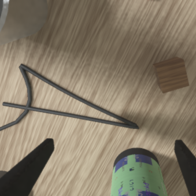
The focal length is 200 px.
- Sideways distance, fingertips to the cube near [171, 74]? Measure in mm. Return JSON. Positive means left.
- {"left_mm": -52}
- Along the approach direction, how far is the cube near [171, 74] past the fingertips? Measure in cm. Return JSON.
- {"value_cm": 6.2}
